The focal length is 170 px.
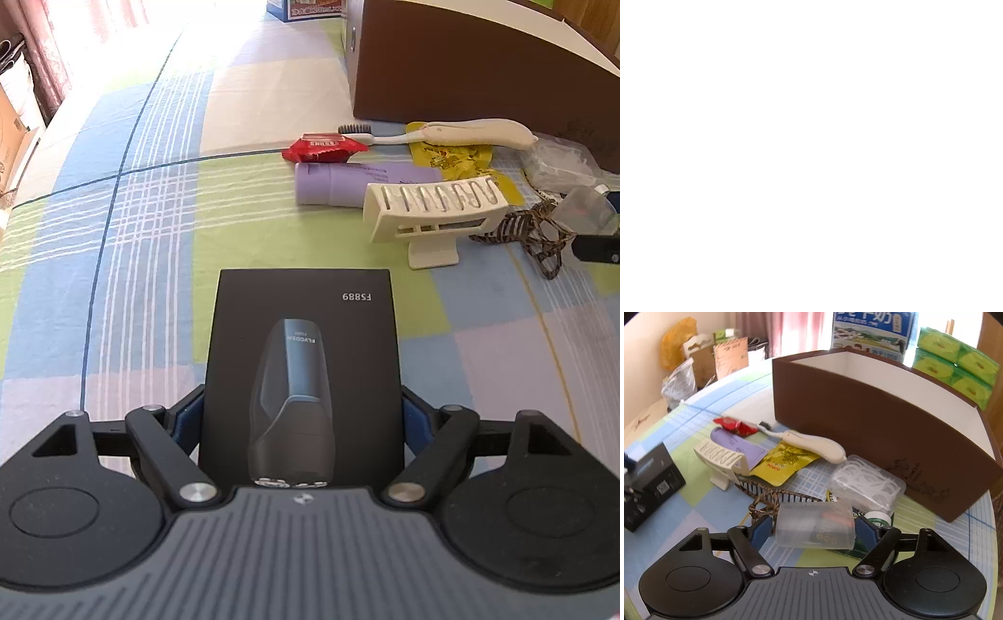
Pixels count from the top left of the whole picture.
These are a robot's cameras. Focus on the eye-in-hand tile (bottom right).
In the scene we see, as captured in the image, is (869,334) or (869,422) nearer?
(869,422)

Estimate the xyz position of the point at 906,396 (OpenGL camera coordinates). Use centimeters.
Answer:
(21.4, 18.3, -33.8)

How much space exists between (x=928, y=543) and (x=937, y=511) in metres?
0.164

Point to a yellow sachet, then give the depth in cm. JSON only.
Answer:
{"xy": [783, 460], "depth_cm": 23.0}

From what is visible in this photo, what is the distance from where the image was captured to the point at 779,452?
232 millimetres

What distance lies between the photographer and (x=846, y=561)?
0.164 m

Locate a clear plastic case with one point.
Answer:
(814,530)

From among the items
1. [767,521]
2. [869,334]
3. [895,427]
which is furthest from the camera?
[869,334]

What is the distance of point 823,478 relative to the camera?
0.771 feet

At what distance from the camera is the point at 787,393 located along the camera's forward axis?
245 mm

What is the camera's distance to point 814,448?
23.0 cm

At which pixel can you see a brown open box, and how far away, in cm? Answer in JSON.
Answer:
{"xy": [884, 423], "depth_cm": 18.0}

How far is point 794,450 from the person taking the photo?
25.0 cm

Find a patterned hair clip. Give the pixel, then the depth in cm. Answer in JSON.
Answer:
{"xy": [776, 499], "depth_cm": 17.9}

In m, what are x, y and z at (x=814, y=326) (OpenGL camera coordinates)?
(0.014, 1.217, -1.063)

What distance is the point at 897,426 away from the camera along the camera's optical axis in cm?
17.1

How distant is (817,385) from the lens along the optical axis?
0.204 meters

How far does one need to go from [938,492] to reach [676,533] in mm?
329

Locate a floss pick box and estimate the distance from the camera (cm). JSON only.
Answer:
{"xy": [868, 482], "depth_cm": 20.1}

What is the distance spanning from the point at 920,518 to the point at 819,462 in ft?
0.531

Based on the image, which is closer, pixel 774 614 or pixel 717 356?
pixel 774 614

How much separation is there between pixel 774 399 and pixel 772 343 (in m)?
1.465
